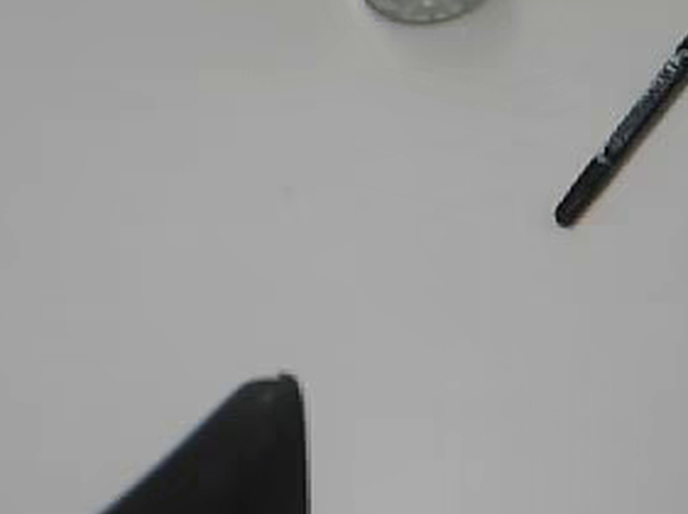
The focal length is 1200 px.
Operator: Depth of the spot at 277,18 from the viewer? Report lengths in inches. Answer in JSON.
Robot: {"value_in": 20.3}
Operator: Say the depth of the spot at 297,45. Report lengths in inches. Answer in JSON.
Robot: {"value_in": 19.9}
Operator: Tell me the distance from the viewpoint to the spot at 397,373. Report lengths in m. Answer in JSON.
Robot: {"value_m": 0.408}
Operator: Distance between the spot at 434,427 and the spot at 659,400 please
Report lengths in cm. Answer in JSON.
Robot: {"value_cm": 7.3}
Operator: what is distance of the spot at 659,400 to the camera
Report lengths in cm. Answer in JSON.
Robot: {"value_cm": 38.7}
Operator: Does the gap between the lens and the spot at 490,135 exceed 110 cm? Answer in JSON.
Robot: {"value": false}
